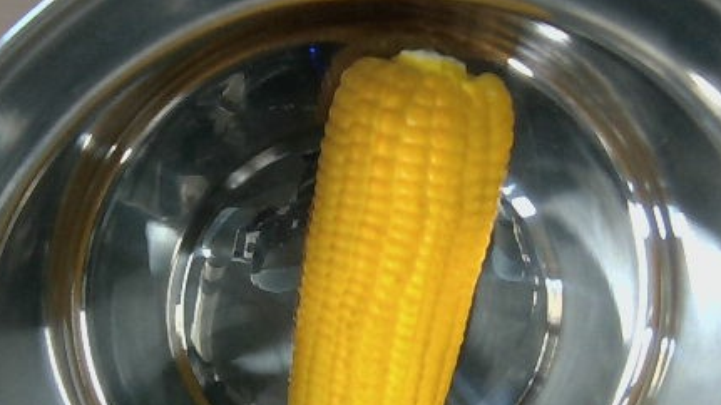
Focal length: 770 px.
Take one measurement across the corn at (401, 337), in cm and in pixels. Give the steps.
Physical size ≈ 4.8 cm
Edge pixels: (296, 316), (459, 350)
Size in pixels = √((459 - 296)² + (350 - 316)²) = 167 px
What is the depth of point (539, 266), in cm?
26.1
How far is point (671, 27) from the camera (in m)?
0.156
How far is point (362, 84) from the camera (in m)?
0.199
